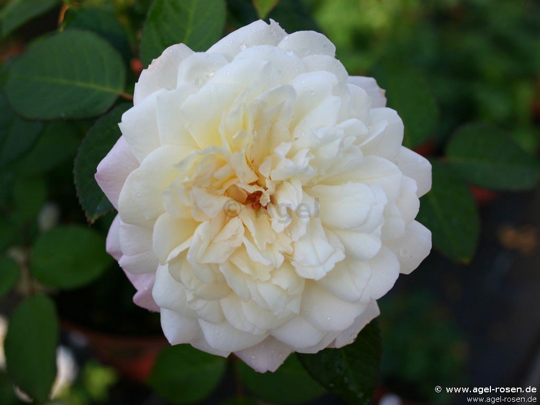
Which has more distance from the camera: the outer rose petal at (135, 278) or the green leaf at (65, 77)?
the green leaf
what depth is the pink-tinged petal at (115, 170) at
Roughly 7.6 in.
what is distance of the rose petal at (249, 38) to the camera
Looks like 7.8 in.
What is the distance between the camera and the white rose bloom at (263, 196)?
It's roughly 8.0 in from the lens.
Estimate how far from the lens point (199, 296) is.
About 7.4 in.
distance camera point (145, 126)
The camera is 7.4 in from point (145, 126).
